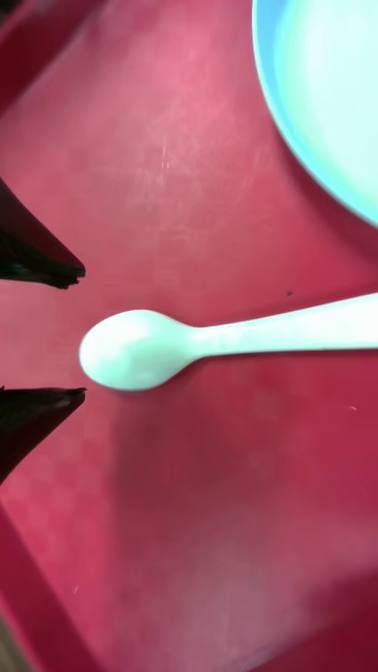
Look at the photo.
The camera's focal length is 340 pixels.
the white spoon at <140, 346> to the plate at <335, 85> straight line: 0.129 m
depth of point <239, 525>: 0.143 m
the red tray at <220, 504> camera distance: 0.145 m
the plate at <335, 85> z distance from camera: 0.131 m
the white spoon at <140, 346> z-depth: 0.144 m
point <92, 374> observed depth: 0.152 m
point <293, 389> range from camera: 0.137 m
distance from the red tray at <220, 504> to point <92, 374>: 0.079 m
